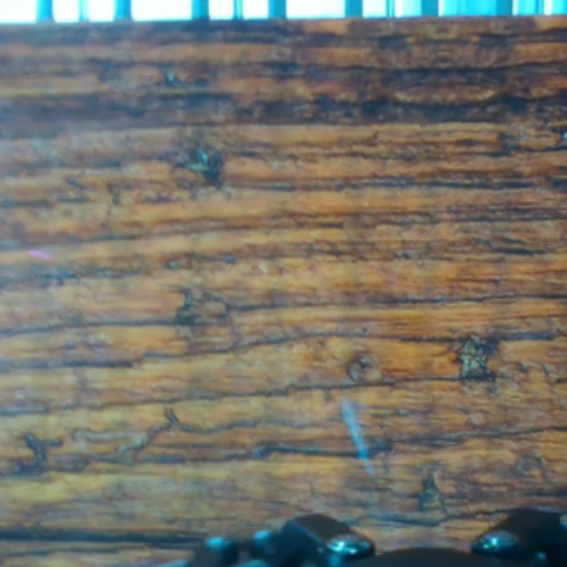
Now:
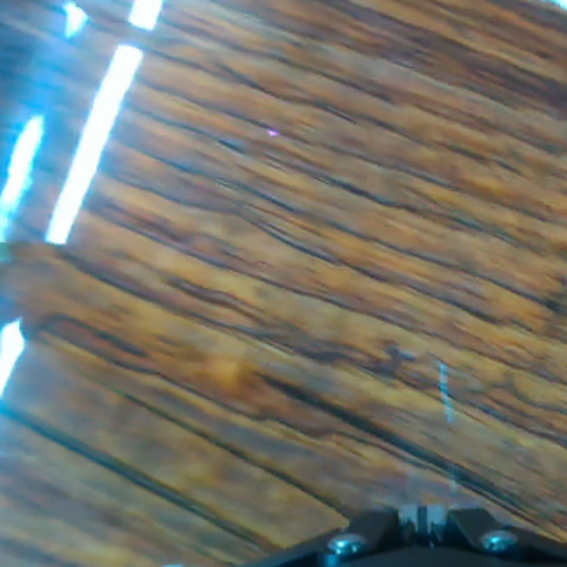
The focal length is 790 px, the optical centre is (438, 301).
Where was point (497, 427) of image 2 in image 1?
[183, 471]
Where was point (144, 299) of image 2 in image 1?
out of view
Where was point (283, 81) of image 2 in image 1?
out of view
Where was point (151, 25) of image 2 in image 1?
out of view
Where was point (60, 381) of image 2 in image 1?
out of view
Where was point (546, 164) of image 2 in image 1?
[110, 178]
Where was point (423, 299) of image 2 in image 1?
[43, 373]
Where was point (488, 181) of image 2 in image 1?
[57, 221]
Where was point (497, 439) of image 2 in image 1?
[189, 484]
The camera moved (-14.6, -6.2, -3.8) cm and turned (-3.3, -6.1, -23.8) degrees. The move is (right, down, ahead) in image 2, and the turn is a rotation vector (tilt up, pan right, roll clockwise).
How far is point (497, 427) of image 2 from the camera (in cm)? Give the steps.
Same point in image 1: (183, 471)
Lens distortion: small
With the camera's turn undone = (183, 471) rotated by (3.3, 6.1, 23.8) degrees = (237, 325)
Parallax in x = 237 - 497 = -260 px
Pixels from centre = 237 - 438 = -201 px
Depth = (focal length × move right - pixels from centre × move ahead) / parallax = (790 × (-14.6) - (-201) × (-3.8)) / (-260) = (-11534 - 763.8) / (-260) = -12297.8 / (-260) = 47.3 cm
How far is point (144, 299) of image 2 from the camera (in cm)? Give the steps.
Same point in image 1: out of view, so can't triangulate
Depth ≈ 48.5 cm
